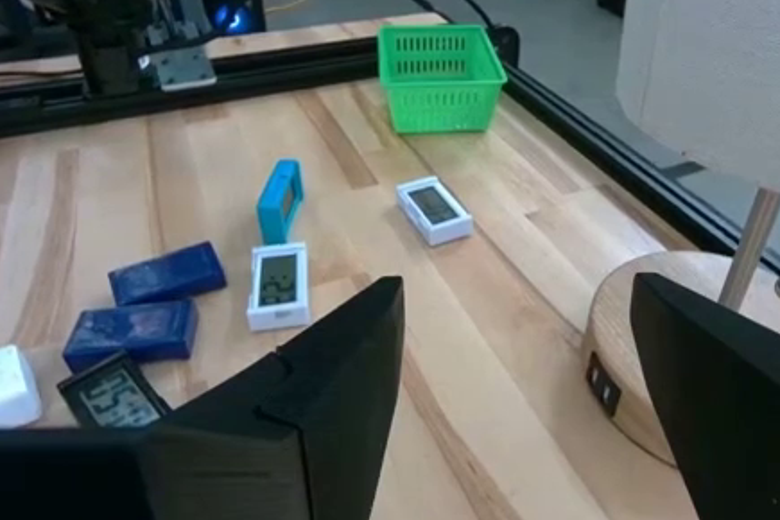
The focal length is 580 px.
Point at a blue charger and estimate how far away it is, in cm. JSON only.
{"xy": [284, 194], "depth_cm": 41.3}
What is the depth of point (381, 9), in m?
3.30
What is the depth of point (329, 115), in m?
0.57
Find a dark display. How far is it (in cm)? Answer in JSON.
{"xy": [278, 266], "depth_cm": 37.6}
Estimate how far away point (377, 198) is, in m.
0.47
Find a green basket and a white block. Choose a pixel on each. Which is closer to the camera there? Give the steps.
Green basket: pixel (431, 101), depth ~ 53.1 cm
White block: pixel (278, 316), depth ~ 34.6 cm
Depths: 34.6 < 53.1
Closer to the camera: white block
